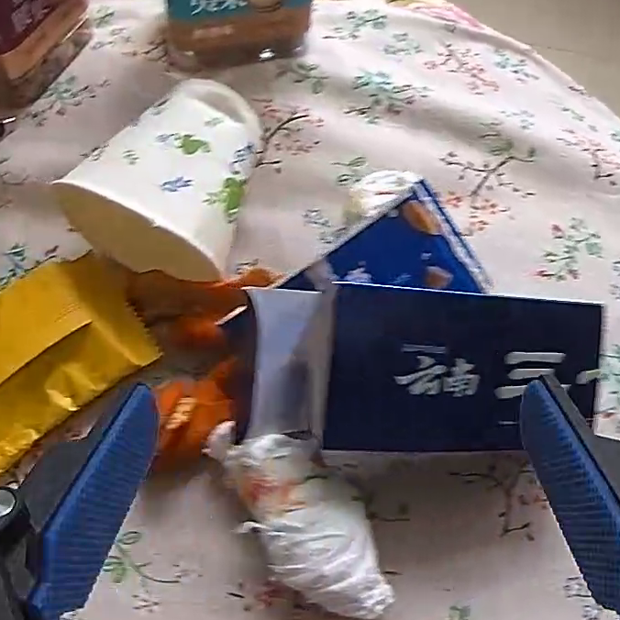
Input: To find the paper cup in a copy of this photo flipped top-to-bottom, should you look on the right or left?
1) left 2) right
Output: 1)
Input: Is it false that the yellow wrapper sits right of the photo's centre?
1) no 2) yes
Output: 2)
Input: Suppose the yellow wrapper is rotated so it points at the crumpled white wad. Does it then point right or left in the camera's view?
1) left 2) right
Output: 2)
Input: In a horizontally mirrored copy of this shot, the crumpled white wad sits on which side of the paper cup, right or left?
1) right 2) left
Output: 2)
